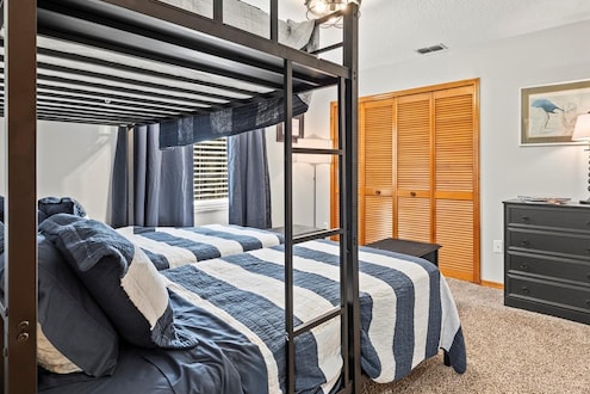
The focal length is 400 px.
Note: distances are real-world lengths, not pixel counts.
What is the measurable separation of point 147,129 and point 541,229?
352 centimetres

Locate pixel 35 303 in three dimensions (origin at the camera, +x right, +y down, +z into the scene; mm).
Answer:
(-524, 214, 841)

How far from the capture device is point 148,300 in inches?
49.4

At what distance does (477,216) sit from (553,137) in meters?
1.03

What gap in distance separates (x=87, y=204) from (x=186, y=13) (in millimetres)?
2819

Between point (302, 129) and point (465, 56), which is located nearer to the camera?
point (465, 56)

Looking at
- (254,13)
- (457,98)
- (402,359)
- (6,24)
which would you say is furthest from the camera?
(457,98)

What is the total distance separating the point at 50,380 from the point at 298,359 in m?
0.78

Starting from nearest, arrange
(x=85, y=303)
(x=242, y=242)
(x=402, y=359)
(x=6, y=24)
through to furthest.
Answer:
(x=6, y=24) < (x=85, y=303) < (x=402, y=359) < (x=242, y=242)

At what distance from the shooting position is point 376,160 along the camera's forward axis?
4.81 m

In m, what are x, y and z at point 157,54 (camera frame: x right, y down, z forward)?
(-0.47, -0.49, 1.37)

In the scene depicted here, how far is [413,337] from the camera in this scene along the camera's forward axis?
6.65 ft

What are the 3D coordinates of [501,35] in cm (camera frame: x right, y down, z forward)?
(195, -153, 358)

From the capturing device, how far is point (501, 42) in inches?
146

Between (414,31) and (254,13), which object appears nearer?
(254,13)

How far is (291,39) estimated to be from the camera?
5.41 feet

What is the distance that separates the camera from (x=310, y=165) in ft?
17.9

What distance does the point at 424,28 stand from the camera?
3404mm

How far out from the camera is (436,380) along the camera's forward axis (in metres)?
2.21

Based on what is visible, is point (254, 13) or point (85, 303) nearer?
point (85, 303)

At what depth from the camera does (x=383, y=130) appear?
4.71 meters

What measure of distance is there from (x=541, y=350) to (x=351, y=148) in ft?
6.65

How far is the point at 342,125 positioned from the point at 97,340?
1.13 meters
